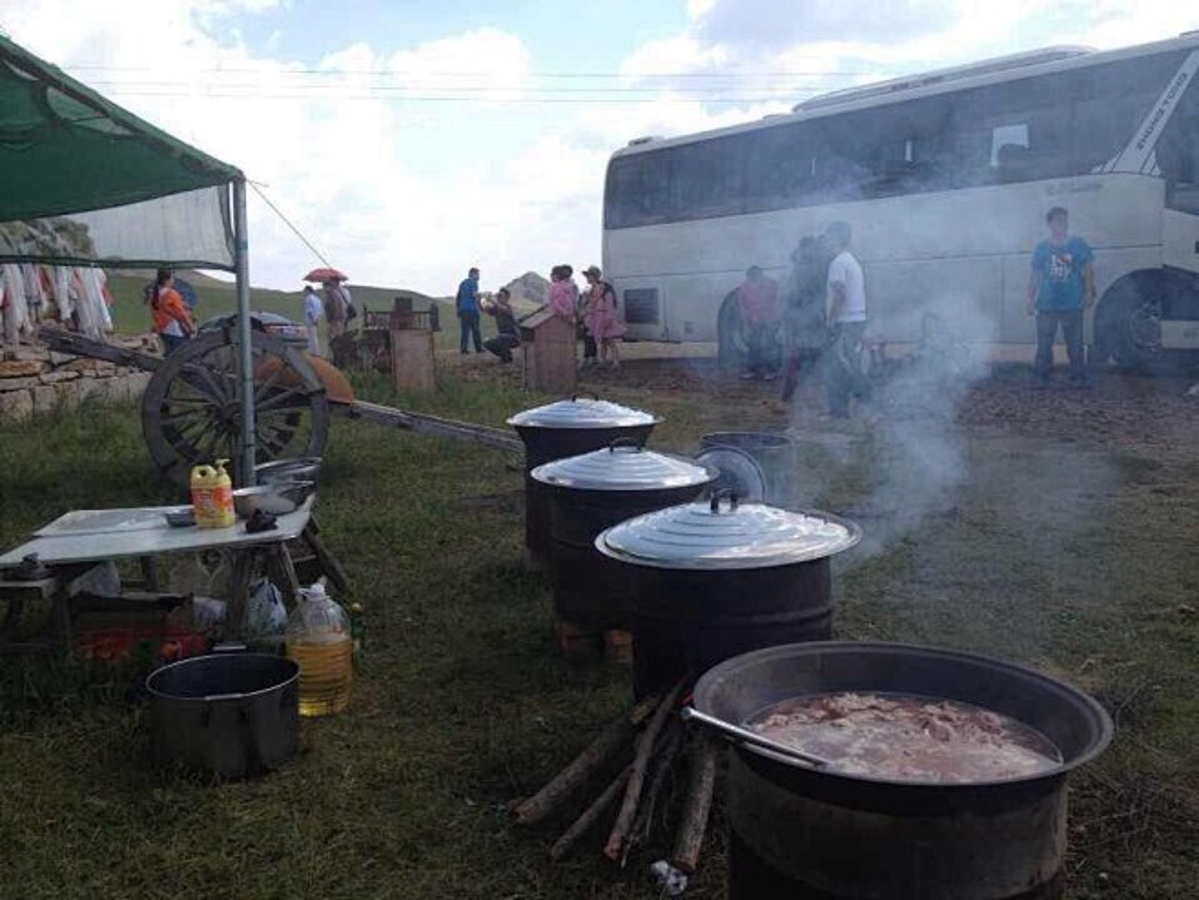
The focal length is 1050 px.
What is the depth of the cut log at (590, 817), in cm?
314.1
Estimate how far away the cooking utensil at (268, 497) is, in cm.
481.4
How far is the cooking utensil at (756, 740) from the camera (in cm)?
217.4
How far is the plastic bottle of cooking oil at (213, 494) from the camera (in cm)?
452.0
